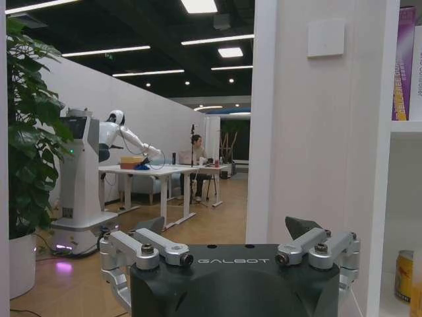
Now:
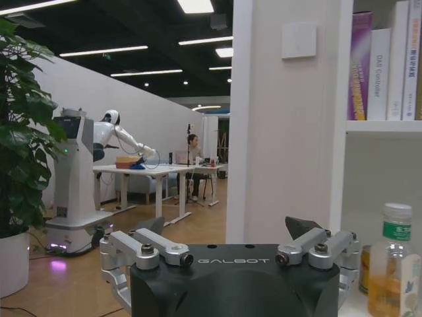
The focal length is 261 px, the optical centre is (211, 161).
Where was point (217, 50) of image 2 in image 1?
[219, 50]
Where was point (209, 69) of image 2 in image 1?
[211, 69]
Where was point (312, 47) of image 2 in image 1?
[341, 46]
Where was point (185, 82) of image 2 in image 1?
[187, 83]
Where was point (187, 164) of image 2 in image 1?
[191, 164]
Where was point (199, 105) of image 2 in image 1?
[200, 105]
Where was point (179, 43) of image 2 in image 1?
[182, 43]
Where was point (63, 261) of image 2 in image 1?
[69, 262]
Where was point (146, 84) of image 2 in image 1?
[148, 85]
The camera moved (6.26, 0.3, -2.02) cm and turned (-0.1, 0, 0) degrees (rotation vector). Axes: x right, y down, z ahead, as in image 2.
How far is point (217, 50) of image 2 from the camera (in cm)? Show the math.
Same point in image 1: (219, 50)
Lens distortion: small
Corrected for the turn = (219, 50) rotated by (0.1, 0, 0) degrees = (219, 49)
Shift in x = 219 − 217 = 2 px, too small to triangulate
Estimated depth ≈ 677.7 cm
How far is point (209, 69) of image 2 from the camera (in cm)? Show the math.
Same point in image 1: (211, 69)
Lens distortion: small
Corrected for the turn = (211, 69) rotated by (0.1, 0, 0) degrees = (211, 68)
Shift in x = 211 − 209 = 2 px, too small to triangulate
Estimated depth ≈ 746.7 cm
